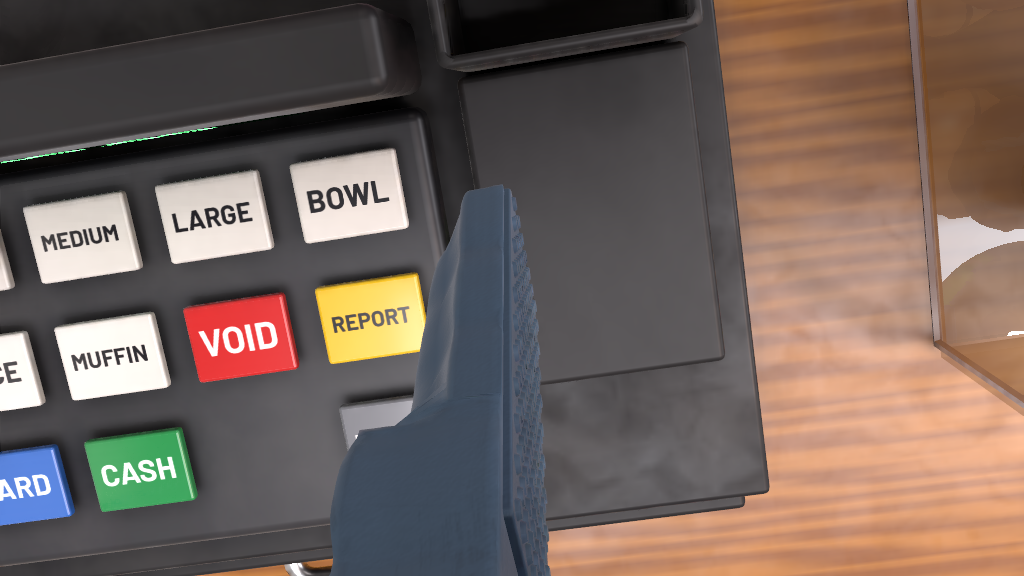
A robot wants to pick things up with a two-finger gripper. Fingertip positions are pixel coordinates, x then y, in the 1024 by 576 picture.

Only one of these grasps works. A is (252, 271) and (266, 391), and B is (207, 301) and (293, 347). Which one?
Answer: A

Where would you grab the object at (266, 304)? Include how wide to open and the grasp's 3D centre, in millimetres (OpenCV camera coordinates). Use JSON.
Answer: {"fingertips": [[231, 275], [260, 390]], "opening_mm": 50, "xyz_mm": [-109, 19, 395]}

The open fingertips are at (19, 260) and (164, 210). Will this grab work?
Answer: No

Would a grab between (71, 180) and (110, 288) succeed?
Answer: Yes

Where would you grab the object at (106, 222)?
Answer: [[67, 175], [110, 293]]

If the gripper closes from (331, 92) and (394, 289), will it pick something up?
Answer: Yes

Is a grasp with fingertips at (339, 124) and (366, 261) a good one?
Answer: Yes

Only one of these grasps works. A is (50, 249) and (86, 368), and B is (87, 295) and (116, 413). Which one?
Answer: B

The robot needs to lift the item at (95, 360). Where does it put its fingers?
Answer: [[111, 297], [131, 407]]

